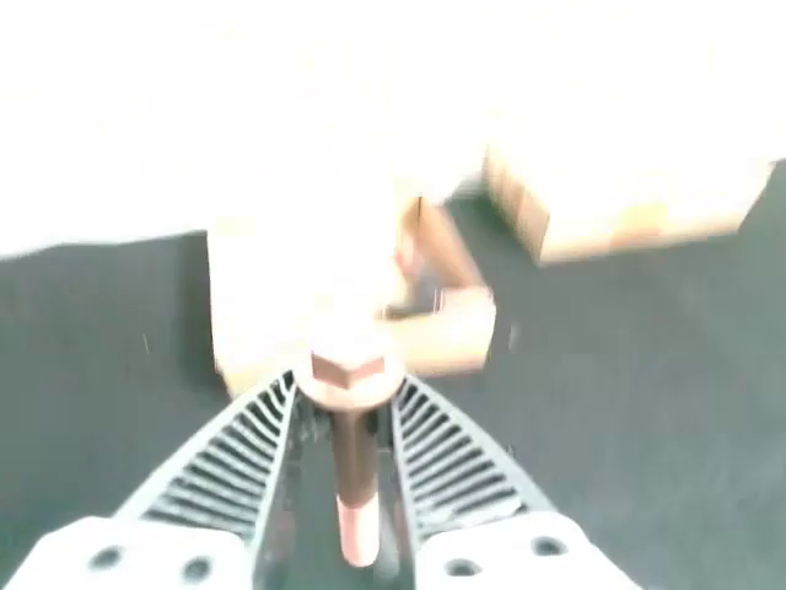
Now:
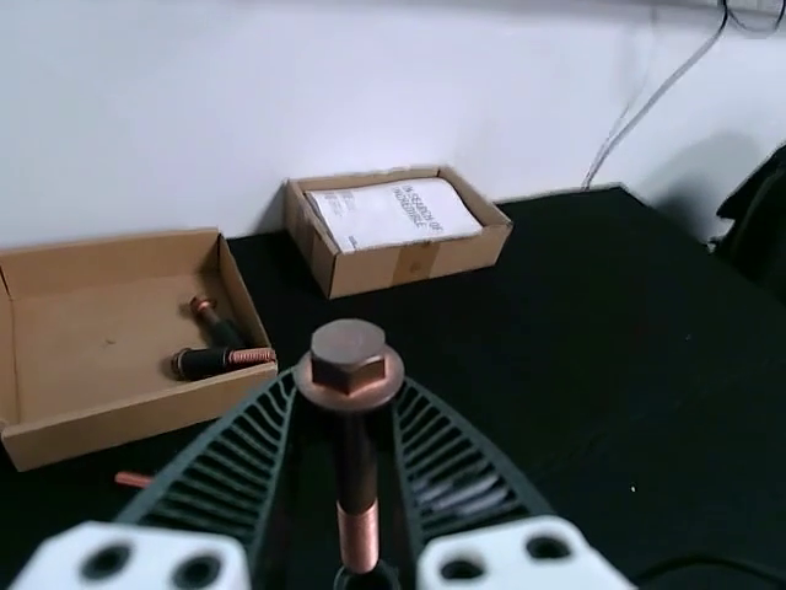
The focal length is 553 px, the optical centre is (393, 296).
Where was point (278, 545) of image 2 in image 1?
on the gripper
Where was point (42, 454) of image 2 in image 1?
hidden
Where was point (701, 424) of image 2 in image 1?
out of view
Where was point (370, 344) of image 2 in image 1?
moved
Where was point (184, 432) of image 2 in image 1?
hidden
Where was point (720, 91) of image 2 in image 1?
out of view
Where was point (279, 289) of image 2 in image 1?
[483, 250]
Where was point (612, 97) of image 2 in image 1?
out of view
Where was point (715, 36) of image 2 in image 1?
out of view
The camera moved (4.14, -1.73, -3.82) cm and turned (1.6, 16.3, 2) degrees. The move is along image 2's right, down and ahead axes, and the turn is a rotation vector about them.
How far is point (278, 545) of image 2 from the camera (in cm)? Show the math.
Match in image 1: it moves with the camera, so can't triangulate
Estimated depth: about 8.8 cm
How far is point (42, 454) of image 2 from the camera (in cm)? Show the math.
Match in image 1: hidden, so can't triangulate
Estimated depth: about 31.0 cm
